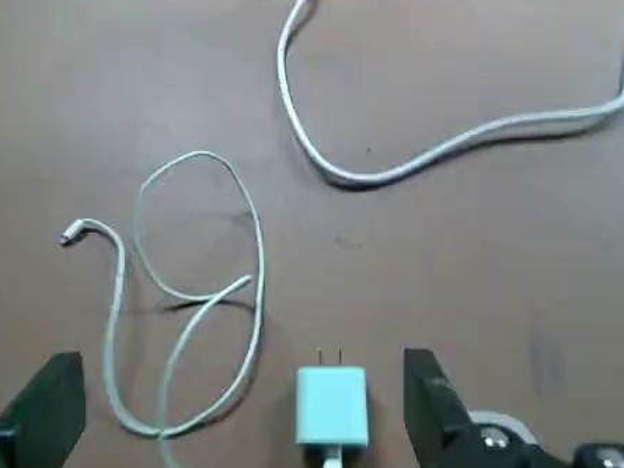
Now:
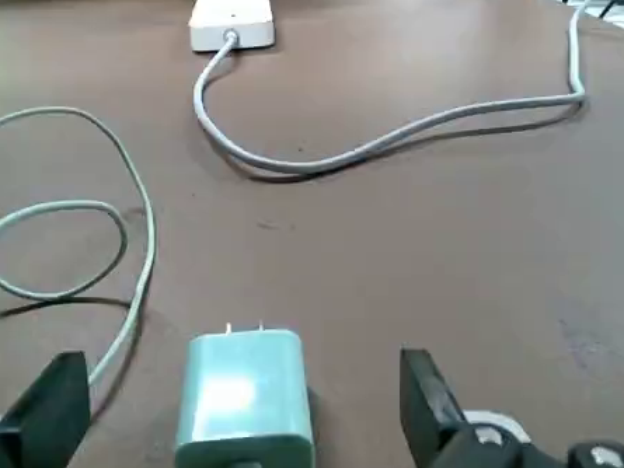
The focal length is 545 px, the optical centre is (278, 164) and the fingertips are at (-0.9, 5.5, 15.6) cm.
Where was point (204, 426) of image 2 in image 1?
[309, 432]
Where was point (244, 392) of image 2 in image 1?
[331, 411]
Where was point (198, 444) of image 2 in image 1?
[307, 443]
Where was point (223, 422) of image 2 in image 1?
[319, 430]
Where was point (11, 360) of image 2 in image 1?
[188, 349]
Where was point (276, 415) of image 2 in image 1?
[349, 427]
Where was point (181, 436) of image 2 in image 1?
[298, 436]
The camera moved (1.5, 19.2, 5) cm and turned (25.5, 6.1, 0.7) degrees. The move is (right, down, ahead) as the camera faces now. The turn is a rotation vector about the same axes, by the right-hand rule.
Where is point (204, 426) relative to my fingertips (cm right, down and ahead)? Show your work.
Match in image 1: (309, 432)
Lens distortion: small
With the camera's turn undone = (309, 432) rotated by (-25.5, -6.1, -0.7) degrees = (257, 853)
Shift in y = 853 − 426 = 427 px
Pixels from centre = 853 − 164 = 689 px
Depth = (focal length × move down − pixels from centre × move ahead) / shift = (545 × 19.2 − 689 × 5) / 427 = (10464 − 3445) / 427 = 7019 / 427 = 16.4 cm
Right of the camera = (x − centre x) × depth / focal length = (204 − 278) × 16.4 / 545 = -2.2 cm
Down from the camera = (y − centre y) × depth / focal length = (426 − 164) × 16.4 / 545 = 7.9 cm
Offset = (right, down, depth) − fingertips = (-2.2, 7.9, 16.4) − (-0.9, 5.5, 15.6) = (-1.3, 2.4, 0.8) cm
Would closing now pinch that exact spot? no
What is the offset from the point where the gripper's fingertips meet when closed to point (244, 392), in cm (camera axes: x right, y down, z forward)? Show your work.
Match in image 1: (331, 411)
Lens distortion: small
With the camera's turn undone = (331, 411) rotated by (-25.5, -6.1, -0.7) degrees = (288, 807)
Shift in y = 807 − 392 = 415 px
Pixels from centre = 807 − 164 = 643 px
Depth = (focal length × move down − pixels from centre × move ahead) / shift = (545 × 19.2 − 643 × 5) / 415 = (10464 − 3215) / 415 = 7249 / 415 = 17.5 cm
Right of the camera = (x − centre x) × depth / focal length = (244 − 278) × 17.5 / 545 = -1.1 cm
Down from the camera = (y − centre y) × depth / focal length = (392 − 164) × 17.5 / 545 = 7.3 cm
Offset = (right, down, depth) − fingertips = (-1.1, 7.3, 17.5) − (-0.9, 5.5, 15.6) = (-0.2, 1.8, 1.9) cm
Would closing now pinch that exact spot? no
